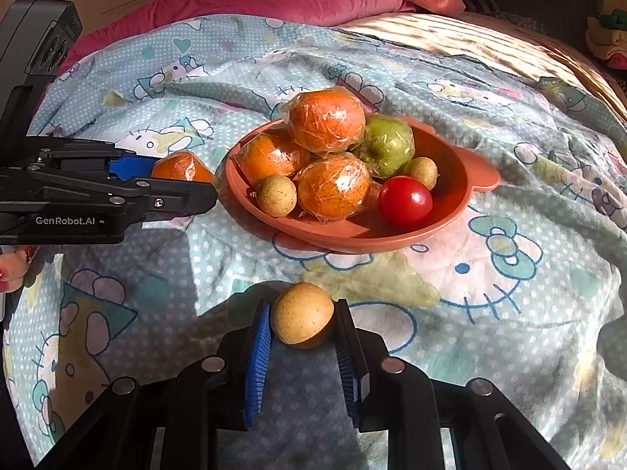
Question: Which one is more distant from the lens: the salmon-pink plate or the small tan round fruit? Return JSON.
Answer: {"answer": "salmon-pink plate"}

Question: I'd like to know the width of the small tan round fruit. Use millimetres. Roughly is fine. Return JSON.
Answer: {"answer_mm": 25}

